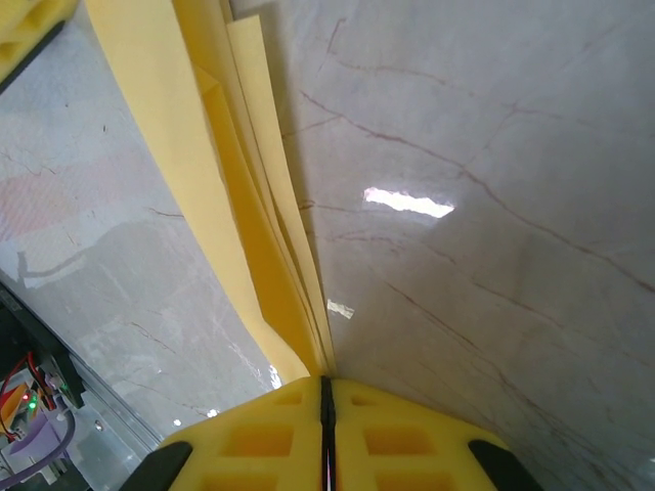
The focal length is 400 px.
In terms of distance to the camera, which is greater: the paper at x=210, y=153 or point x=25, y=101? point x=25, y=101
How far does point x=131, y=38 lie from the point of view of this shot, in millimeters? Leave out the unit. 76
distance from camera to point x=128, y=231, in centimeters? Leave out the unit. 13.0
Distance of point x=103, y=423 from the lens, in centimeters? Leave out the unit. 32.4
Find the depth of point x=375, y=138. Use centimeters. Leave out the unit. 5.8
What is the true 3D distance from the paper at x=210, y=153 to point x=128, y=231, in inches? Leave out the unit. 2.8
